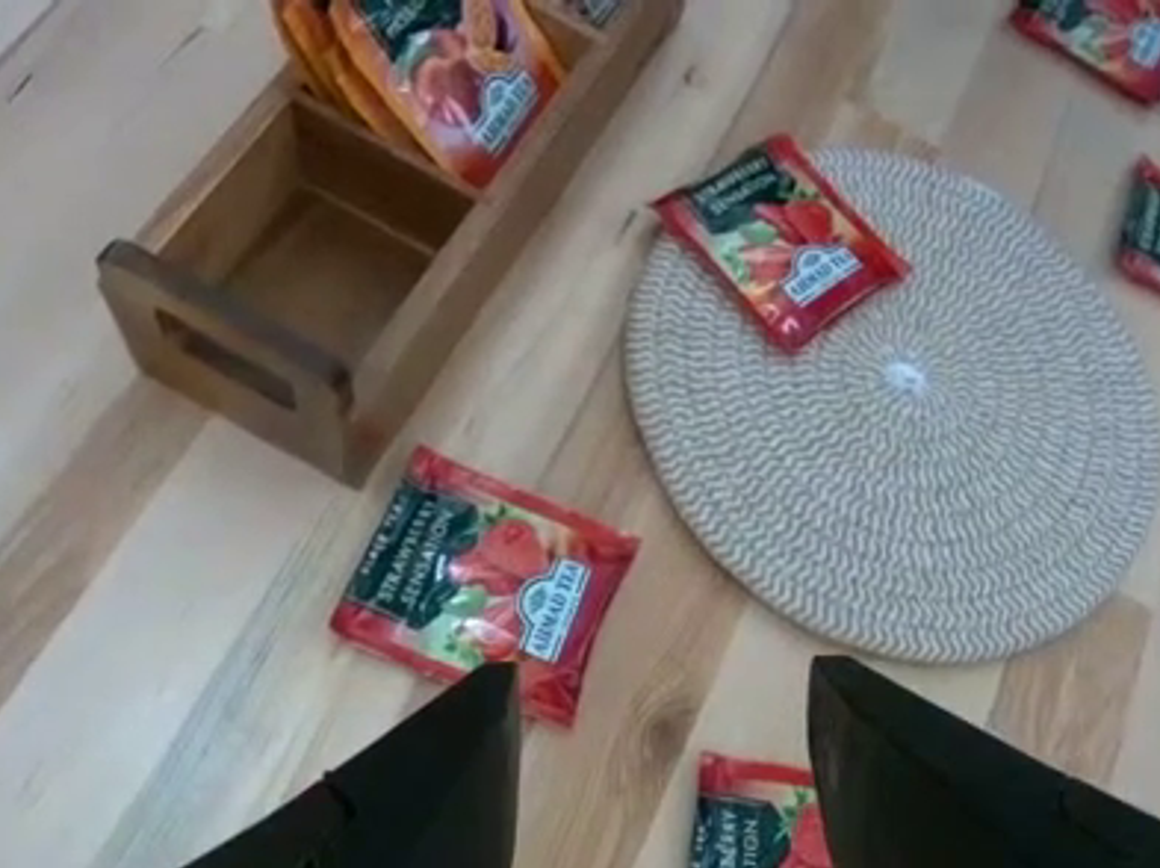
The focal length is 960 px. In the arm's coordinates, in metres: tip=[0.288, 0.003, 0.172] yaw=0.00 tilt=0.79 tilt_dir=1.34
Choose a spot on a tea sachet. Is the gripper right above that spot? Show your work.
Tea sachet: at (485, 580)
Going straight down, the gripper lands at: (481, 856)
Gap right in the picture ≈ -0.003 m
Gap up in the picture ≈ 0.078 m
Picture right, in the arm's axes = (cos(yaw), sin(yaw)) = (cos(0.00), sin(0.00)) = (1.000, 0.000)
Picture up, in the arm's axes = (-sin(yaw), cos(yaw)) = (0.000, 1.000)
Move = gap right * picture right + gap up * picture up = -0.003 * (1.000, 0.000) + 0.078 * (0.000, 1.000) = (-0.003, 0.078) m
Target = tip + move = (0.288, 0.003) + (-0.003, 0.078) = (0.285, 0.081) m
Distance to move = sqrt((-0.003)^2 + 0.078^2) = 0.078 m
Lined up (within 0.02 m)? 0.078 >= 0.02, so no
